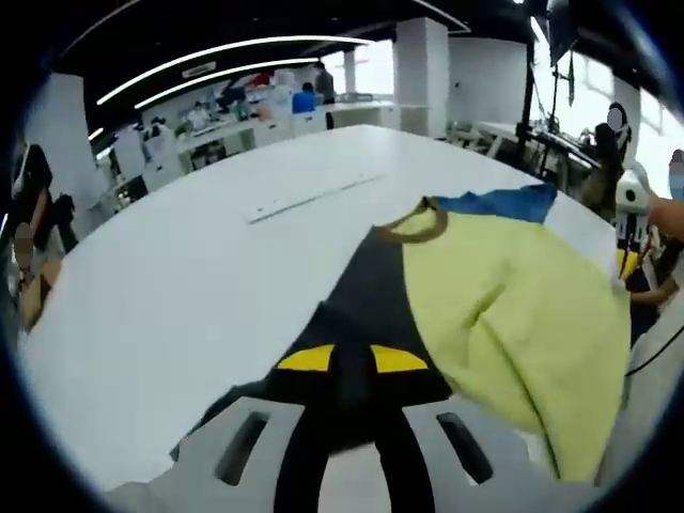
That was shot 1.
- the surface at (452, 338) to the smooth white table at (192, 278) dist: 326 millimetres
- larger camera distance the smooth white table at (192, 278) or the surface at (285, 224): the surface at (285, 224)
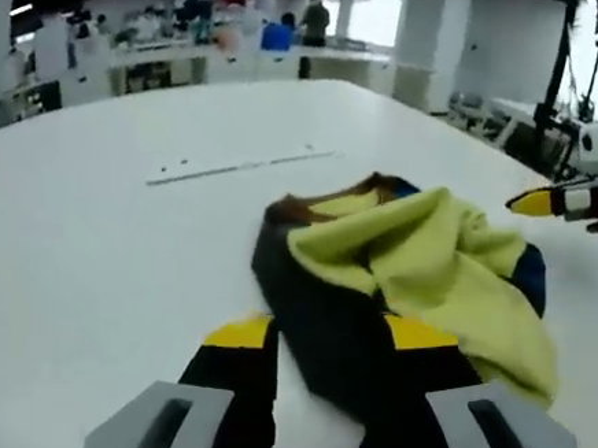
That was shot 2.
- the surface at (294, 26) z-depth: 3429 millimetres
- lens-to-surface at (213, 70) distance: 1931 millimetres
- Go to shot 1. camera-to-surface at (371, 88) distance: 4235 millimetres
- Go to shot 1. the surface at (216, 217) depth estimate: 385 millimetres
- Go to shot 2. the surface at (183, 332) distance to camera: 191 millimetres
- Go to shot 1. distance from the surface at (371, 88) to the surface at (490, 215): 5387 millimetres
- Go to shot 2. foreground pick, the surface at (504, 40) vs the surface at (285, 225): the surface at (285, 225)
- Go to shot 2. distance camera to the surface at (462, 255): 212 millimetres
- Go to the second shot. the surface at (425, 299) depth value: 194 millimetres
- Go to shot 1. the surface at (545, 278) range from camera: 219 millimetres
